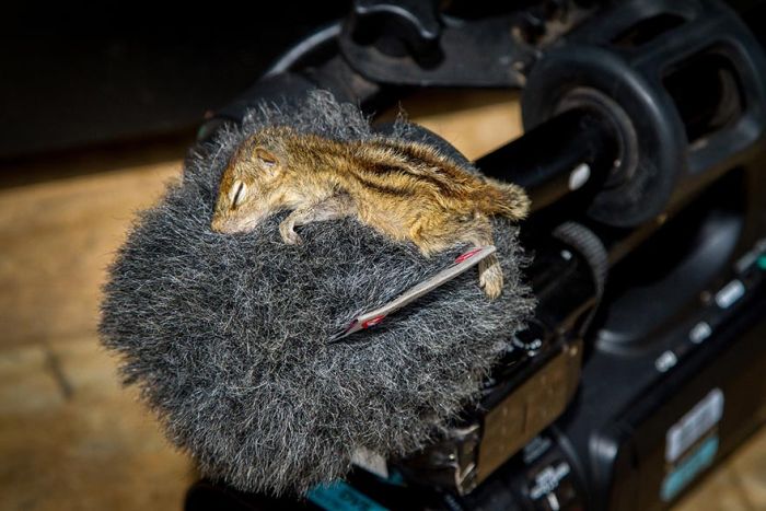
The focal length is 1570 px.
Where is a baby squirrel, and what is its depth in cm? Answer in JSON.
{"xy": [364, 193], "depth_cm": 38.7}
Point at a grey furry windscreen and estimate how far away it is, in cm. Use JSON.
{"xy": [285, 318], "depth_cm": 36.2}
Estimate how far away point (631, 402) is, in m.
0.501
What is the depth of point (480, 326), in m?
0.384
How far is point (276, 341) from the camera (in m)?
0.360
